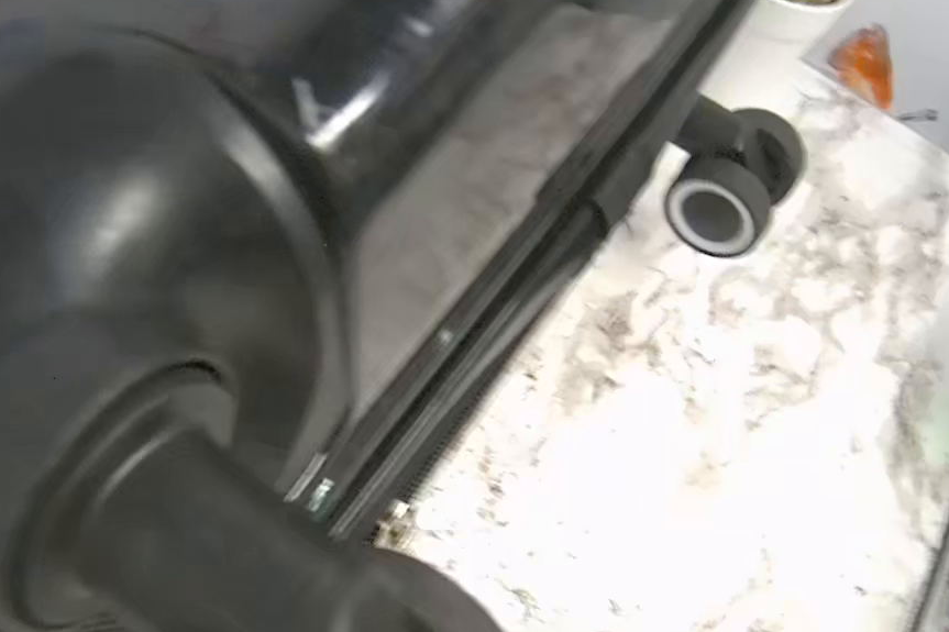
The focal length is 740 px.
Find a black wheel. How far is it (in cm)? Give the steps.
Position in the image: (717, 202)
Edge pixels: (678, 178), (761, 236)
Size in pixels = √((761 - 678)² + (236 - 178)²) = 101 px
Real size ≈ 5.2 cm
Distance from the camera = focal length × real size / size in pixels = 740 × 5.2 / 101 = 38.1 cm
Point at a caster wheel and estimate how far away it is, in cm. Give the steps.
Position in the image: (775, 156)
Edge pixels: (742, 108), (797, 183)
Size in pixels = √((797 - 742)² + (183 - 108)²) = 93 px
Real size ≈ 4.7 cm
Distance from the camera = focal length × real size / size in pixels = 740 × 4.7 / 93 = 37.4 cm
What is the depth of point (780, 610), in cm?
36.7
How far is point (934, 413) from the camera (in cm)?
44.2
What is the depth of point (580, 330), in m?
0.422
